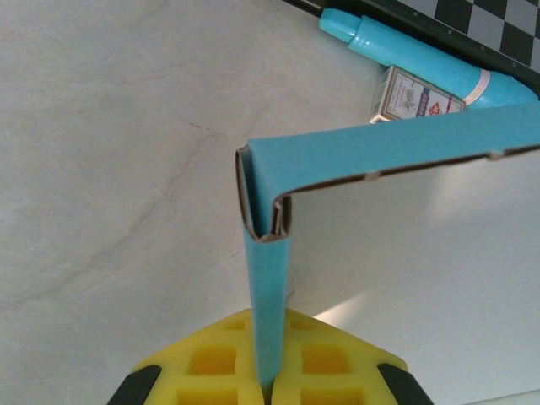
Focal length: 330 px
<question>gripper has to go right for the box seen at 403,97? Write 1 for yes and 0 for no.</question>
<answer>1</answer>
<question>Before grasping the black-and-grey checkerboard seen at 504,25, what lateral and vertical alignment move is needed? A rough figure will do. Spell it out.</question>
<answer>two hundred fifty millimetres to the right, eighty-nine millimetres up</answer>
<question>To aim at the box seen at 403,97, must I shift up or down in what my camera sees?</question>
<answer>up</answer>
